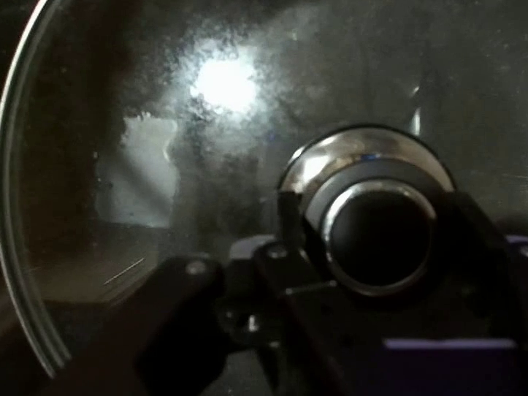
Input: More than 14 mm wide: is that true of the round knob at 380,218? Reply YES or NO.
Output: YES
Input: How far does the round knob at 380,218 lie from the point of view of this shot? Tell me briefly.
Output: The depth of the round knob at 380,218 is 15.3 cm.
